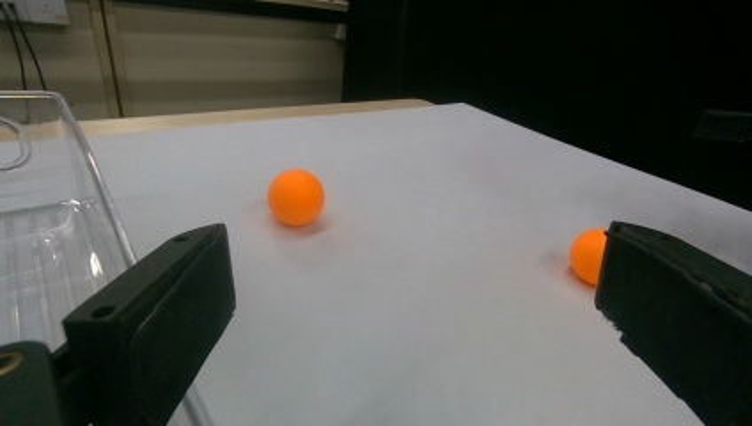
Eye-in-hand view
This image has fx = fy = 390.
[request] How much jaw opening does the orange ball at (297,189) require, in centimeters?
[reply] 3.7 centimeters
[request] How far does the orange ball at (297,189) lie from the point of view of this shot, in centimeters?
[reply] 26.2 centimeters
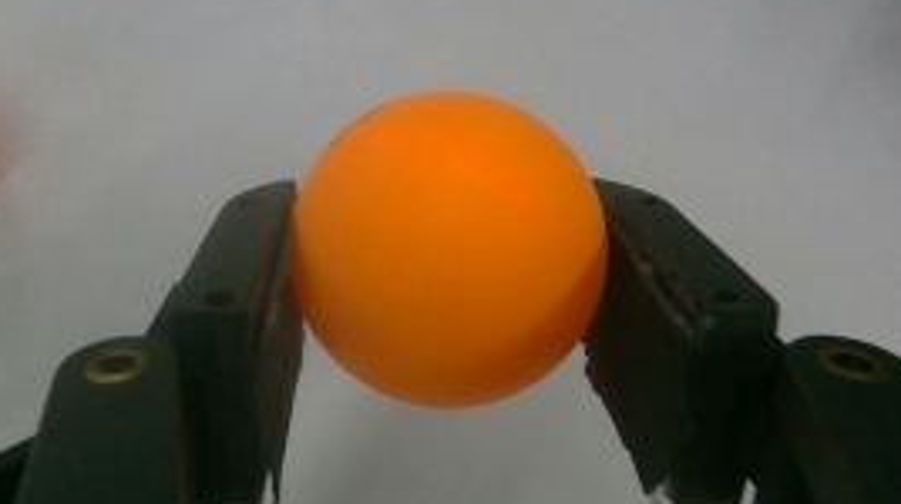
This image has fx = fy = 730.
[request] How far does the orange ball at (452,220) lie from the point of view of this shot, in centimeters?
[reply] 6.7 centimeters
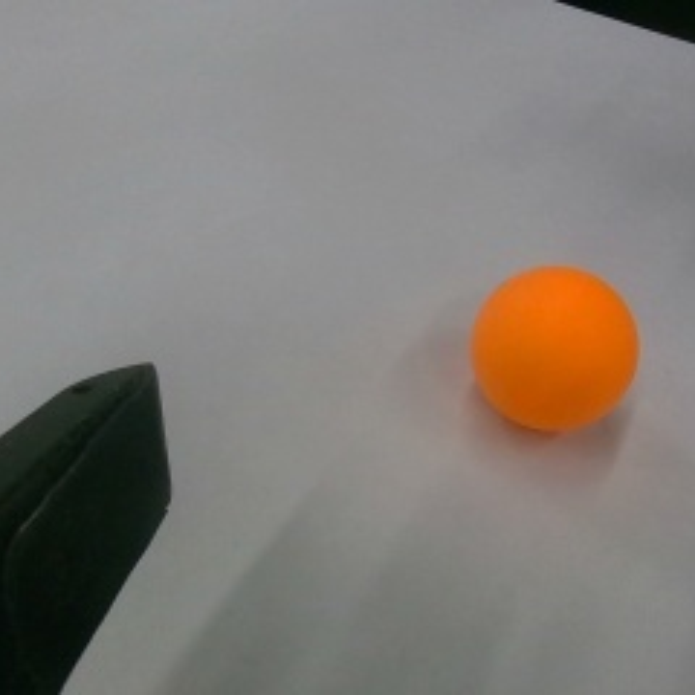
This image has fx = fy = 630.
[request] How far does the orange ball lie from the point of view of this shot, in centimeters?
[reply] 13.9 centimeters
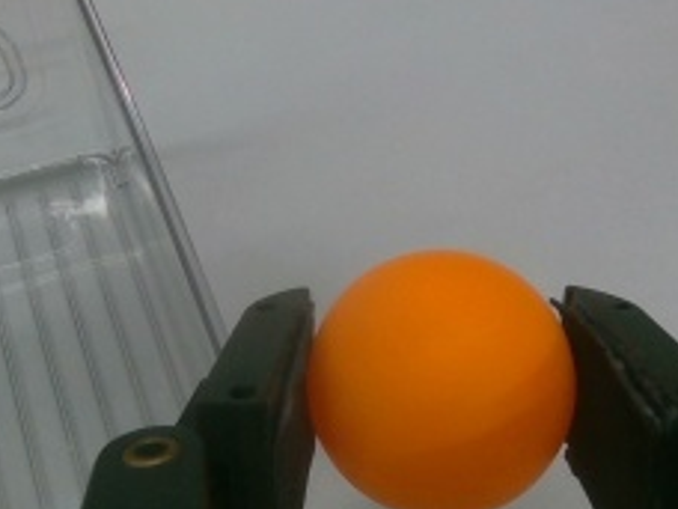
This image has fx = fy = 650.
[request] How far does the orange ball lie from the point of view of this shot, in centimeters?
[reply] 7.9 centimeters
